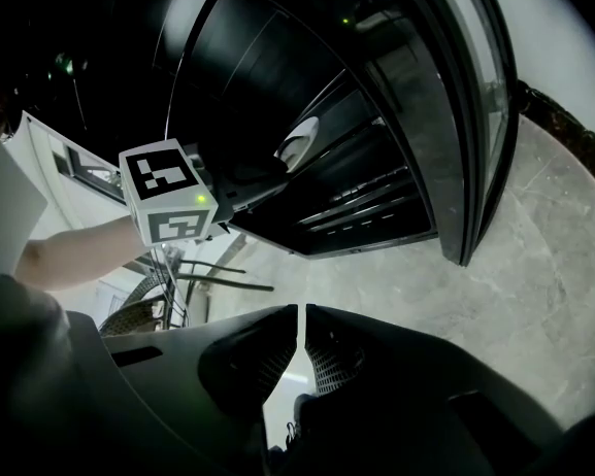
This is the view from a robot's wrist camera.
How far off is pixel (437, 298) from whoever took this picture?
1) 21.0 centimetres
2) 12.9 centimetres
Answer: 1
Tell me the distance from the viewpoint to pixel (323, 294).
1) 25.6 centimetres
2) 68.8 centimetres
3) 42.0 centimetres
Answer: 3
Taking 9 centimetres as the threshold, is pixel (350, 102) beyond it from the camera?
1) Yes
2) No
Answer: 1
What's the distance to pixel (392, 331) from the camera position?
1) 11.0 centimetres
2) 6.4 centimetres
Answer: 2
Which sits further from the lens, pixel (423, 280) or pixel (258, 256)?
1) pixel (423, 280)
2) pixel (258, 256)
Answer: 2
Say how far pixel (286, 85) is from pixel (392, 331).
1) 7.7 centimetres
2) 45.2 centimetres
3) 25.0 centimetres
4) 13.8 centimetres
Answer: 2
